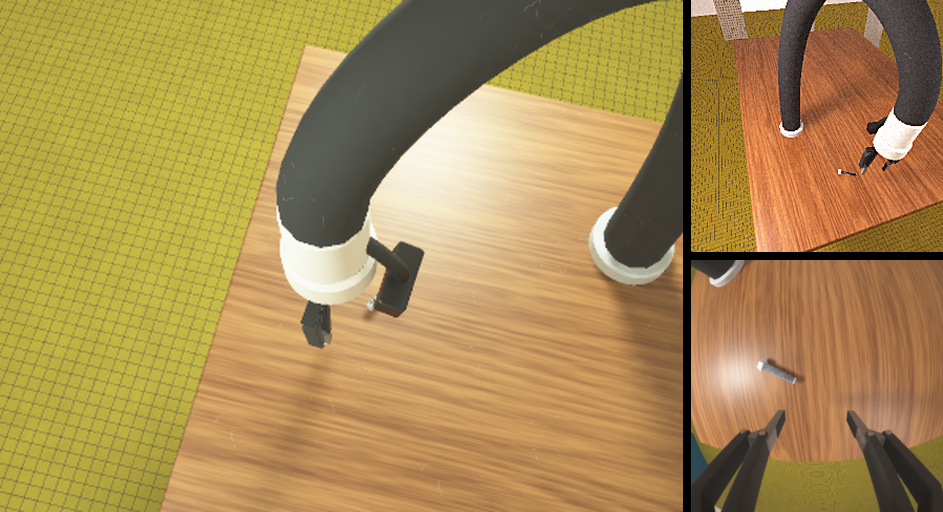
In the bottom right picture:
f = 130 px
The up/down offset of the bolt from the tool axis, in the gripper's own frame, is 0.04 m up.
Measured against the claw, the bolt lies left.
